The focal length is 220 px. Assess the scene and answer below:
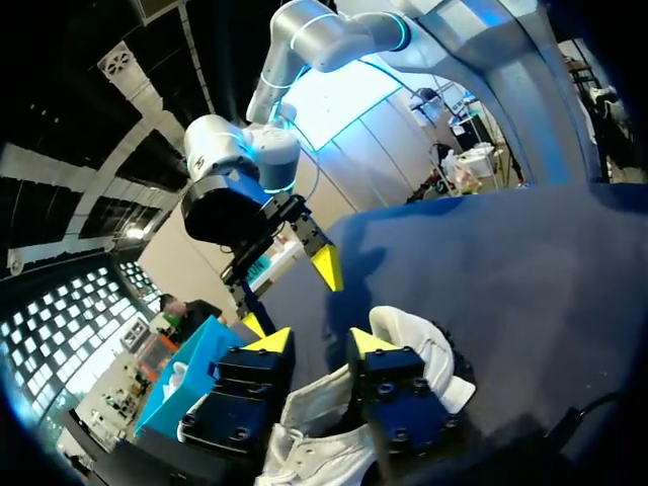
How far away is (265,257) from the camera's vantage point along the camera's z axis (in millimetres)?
1765

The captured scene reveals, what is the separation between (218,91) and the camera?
12.289 ft

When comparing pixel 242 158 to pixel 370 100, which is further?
pixel 370 100

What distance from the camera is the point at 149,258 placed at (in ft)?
6.466

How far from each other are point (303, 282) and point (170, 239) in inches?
84.54

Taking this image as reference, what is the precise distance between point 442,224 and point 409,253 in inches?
3.67

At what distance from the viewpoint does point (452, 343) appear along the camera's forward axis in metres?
0.188

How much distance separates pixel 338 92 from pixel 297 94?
1.215 feet

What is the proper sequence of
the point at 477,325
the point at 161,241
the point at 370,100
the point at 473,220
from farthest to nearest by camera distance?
the point at 161,241 → the point at 370,100 → the point at 473,220 → the point at 477,325

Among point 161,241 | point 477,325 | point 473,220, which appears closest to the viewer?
point 477,325

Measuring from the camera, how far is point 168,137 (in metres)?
3.899

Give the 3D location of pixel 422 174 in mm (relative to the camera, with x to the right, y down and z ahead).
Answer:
(1318, -962, 2473)

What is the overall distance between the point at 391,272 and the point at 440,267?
109mm

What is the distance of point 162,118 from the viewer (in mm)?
3487

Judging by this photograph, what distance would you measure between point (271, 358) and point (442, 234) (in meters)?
0.375

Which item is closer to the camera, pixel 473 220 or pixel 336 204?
pixel 473 220

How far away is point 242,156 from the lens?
0.249 m

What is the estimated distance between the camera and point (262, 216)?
0.213 meters

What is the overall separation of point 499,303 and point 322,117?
74.76 inches

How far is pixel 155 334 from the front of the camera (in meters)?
2.439

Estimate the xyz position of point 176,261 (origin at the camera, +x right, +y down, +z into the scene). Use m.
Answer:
(-1.680, 0.158, 2.063)

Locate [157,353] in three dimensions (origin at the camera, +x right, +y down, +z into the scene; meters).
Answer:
(-2.582, 1.659, 2.303)

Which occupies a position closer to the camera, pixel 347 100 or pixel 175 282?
pixel 347 100
